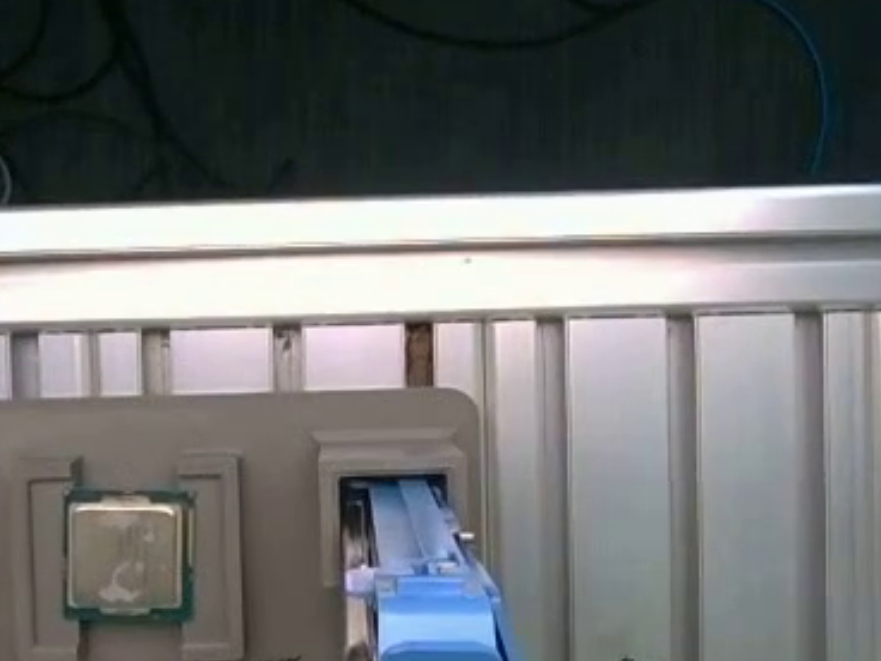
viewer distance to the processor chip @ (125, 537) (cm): 27
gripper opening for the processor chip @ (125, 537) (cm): 4
